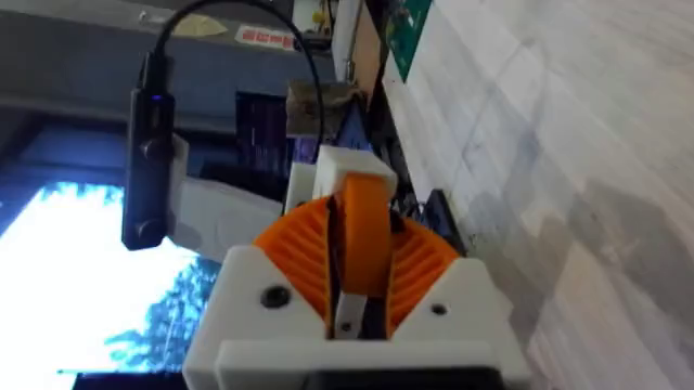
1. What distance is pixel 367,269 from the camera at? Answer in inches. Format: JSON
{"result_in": 6.6}
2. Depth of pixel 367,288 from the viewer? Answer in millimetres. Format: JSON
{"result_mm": 167}
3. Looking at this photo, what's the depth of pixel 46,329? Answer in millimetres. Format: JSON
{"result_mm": 2582}
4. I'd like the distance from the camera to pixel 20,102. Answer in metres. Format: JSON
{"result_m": 2.591}
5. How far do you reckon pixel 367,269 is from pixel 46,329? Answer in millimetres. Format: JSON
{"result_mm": 3258}
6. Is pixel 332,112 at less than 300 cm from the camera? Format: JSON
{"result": true}
